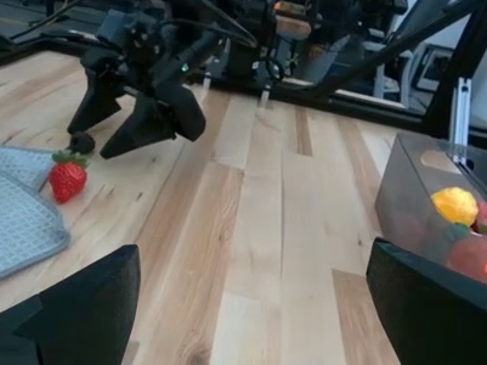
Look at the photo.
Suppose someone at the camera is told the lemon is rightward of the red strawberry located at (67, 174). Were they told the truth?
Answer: yes
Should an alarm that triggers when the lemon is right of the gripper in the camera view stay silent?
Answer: no
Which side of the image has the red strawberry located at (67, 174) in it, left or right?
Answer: left
